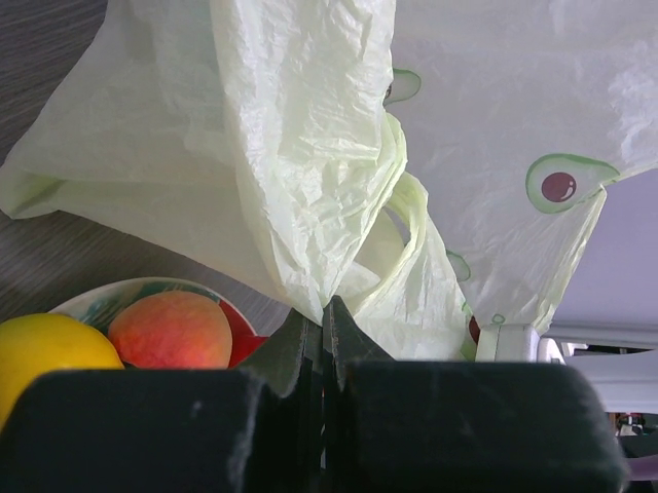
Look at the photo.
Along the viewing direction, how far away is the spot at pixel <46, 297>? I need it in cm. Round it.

25 centimetres

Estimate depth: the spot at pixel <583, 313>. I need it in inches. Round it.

31 inches

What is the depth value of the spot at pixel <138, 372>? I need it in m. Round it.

0.03 metres

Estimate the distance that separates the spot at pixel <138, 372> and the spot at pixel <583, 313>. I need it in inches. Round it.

36 inches

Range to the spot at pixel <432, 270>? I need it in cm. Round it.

20 centimetres

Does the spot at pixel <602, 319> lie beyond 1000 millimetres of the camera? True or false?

False

